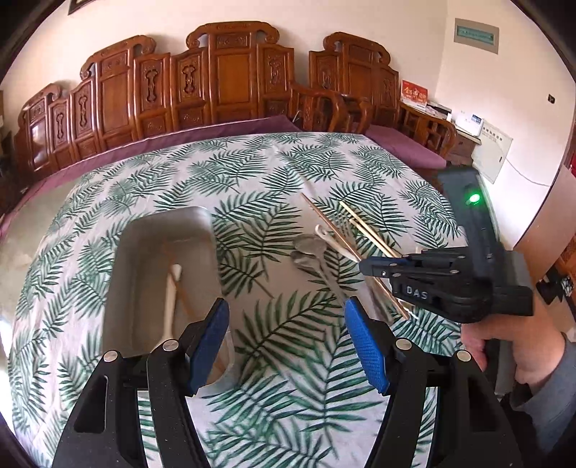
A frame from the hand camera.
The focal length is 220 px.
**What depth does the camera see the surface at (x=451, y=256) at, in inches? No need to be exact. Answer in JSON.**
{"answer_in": 7}

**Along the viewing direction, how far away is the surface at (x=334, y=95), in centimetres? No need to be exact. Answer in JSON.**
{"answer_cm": 67}

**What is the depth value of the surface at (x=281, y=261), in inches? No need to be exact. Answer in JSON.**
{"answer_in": 11}

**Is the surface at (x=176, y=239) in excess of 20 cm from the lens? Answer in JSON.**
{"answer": true}

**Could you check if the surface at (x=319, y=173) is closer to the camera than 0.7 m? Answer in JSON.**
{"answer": true}

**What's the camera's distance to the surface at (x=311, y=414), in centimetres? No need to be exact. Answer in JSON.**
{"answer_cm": 15}

